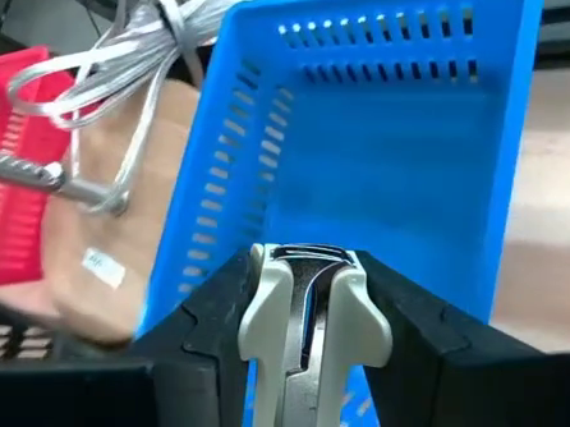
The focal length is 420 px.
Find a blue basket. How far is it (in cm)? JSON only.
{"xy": [353, 146], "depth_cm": 18.2}
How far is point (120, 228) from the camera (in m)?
0.208
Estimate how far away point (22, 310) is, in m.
0.212
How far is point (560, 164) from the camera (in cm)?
14.5
